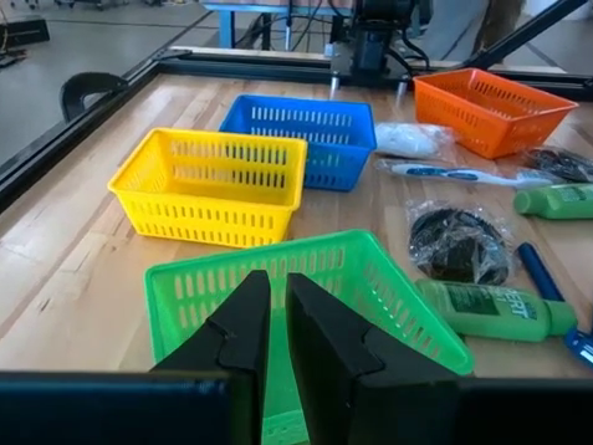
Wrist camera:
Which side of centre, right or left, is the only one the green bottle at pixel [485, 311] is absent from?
Left.

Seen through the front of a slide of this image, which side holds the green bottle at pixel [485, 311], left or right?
Right.

